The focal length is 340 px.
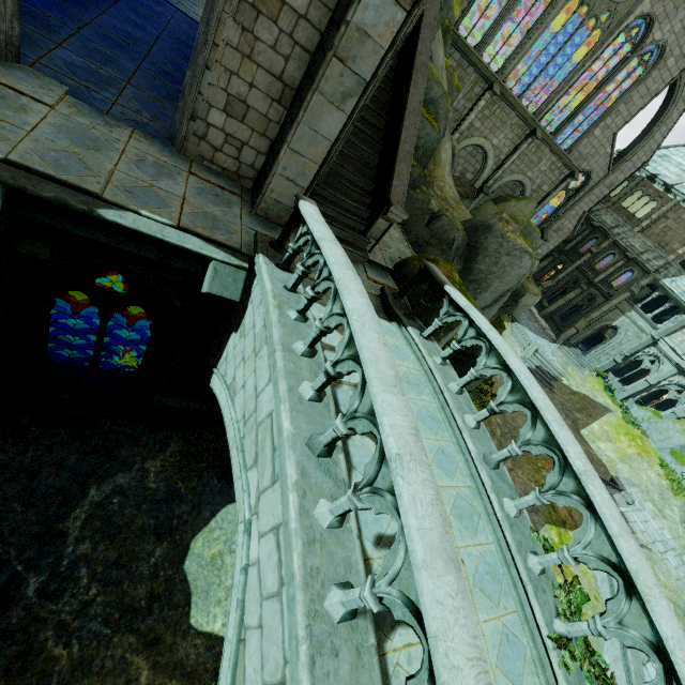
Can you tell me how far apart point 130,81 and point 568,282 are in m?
39.3

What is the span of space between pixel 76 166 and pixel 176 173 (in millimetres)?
1729

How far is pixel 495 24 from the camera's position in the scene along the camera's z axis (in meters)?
18.7

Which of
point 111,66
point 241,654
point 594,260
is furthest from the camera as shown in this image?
point 594,260

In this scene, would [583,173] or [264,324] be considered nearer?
[264,324]

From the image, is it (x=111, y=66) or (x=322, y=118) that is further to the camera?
(x=111, y=66)

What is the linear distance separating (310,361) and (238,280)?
2514 millimetres

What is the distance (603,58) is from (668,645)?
37321 millimetres

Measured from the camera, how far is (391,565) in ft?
8.10

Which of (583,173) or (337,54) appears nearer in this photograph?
(337,54)

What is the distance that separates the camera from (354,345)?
11.5ft

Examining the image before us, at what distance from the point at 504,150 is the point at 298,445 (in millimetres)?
27820

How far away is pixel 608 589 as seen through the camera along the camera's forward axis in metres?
15.1

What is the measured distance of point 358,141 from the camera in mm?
8633

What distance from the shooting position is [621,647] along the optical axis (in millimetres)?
13078

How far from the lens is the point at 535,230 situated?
2716 cm

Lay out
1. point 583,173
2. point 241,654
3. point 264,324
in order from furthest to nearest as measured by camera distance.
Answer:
point 583,173
point 264,324
point 241,654

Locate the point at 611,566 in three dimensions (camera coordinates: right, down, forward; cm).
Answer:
(298, 248, 379)

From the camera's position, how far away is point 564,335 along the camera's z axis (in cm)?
3381

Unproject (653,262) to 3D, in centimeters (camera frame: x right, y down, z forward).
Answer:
(2732, -701, 3009)

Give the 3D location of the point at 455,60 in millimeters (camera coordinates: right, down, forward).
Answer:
(6413, -16018, 19453)

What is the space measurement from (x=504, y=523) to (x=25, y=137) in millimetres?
8643

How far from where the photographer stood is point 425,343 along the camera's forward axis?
6.85 metres
